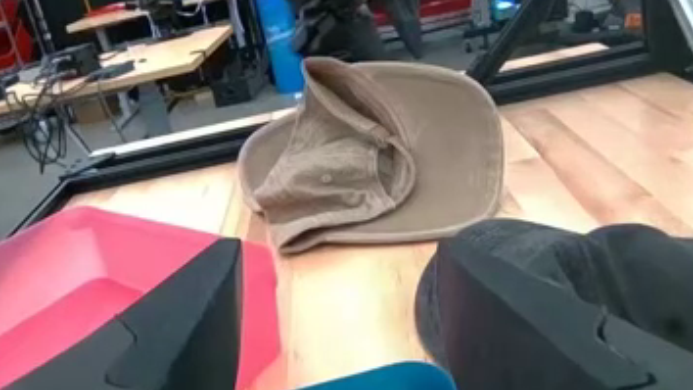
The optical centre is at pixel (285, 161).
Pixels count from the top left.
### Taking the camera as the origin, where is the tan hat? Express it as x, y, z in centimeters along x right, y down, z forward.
(7.4, 0.5, 53.6)

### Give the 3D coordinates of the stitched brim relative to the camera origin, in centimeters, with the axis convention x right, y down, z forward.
(14.0, -3.3, 53.6)

